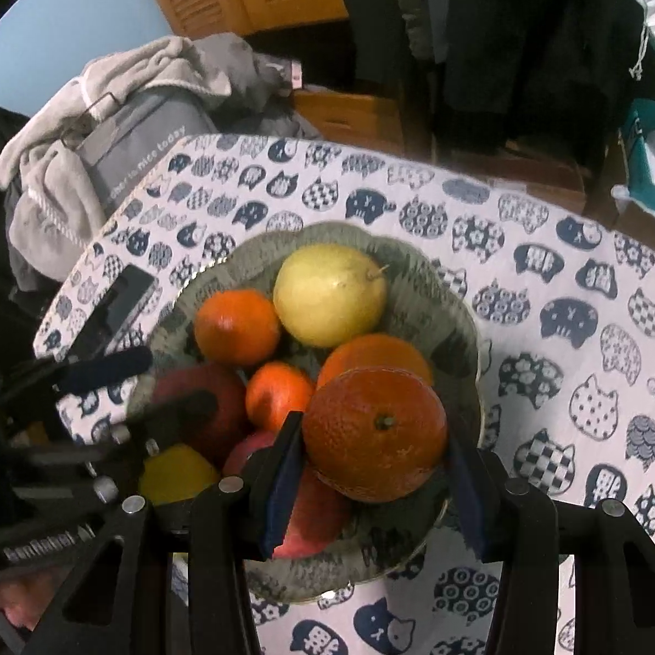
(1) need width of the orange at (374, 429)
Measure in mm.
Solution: 44 millimeters.
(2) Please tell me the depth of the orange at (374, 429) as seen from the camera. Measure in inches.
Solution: 3.6 inches.
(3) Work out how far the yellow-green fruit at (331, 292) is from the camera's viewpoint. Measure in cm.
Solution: 19.0 centimeters.
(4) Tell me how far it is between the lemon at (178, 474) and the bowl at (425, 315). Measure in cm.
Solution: 18.5 centimeters.
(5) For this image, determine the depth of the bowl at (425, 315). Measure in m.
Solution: 0.236 meters.
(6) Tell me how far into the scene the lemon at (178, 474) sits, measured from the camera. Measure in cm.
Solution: 13.8 centimeters.
